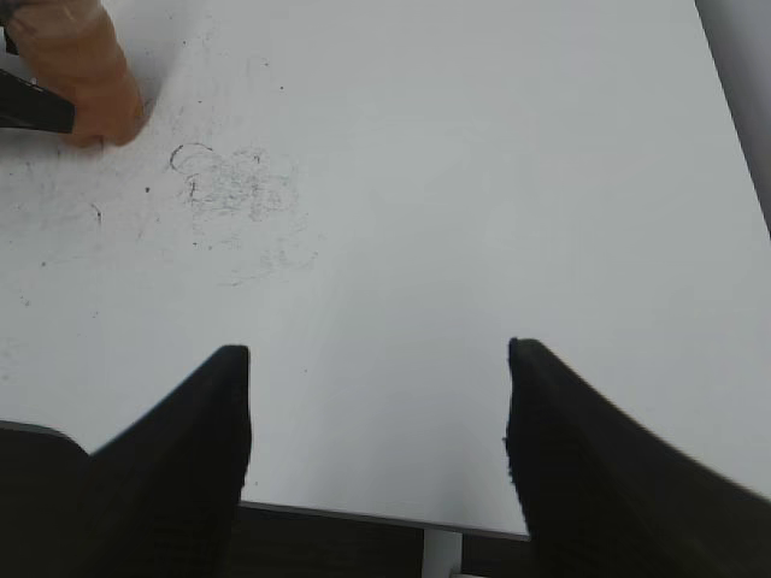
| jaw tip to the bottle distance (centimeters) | 32 |
